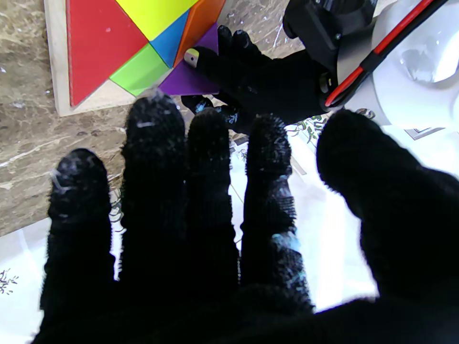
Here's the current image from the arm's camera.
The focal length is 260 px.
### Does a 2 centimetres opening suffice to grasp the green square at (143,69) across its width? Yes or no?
no

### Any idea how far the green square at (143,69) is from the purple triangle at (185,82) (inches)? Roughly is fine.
about 2 inches

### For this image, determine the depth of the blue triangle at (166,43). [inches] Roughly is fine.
about 10 inches

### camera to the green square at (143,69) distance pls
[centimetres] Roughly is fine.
about 26 centimetres

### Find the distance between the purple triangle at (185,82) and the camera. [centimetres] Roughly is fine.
about 24 centimetres

